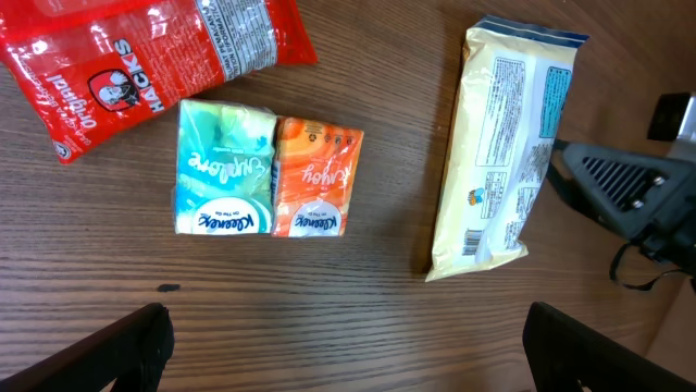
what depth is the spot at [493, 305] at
Approx. 415 mm.
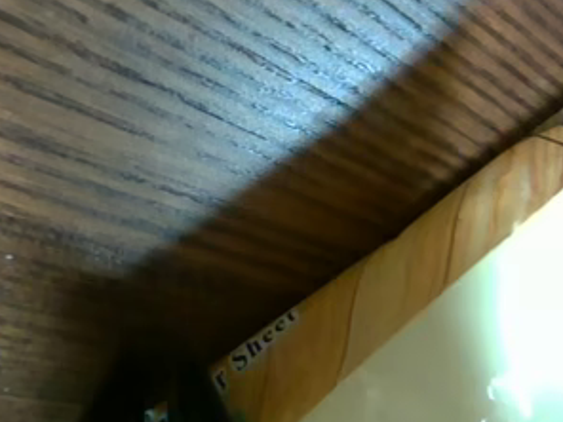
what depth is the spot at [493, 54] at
Approx. 92 mm.
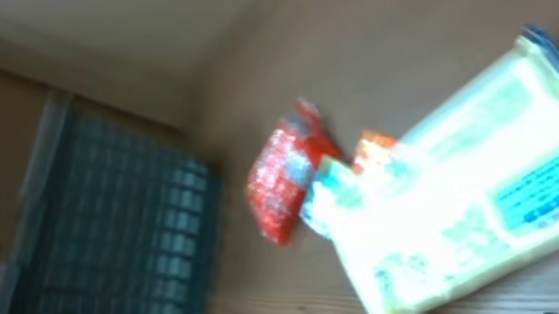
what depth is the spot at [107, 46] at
Approx. 1052 mm.
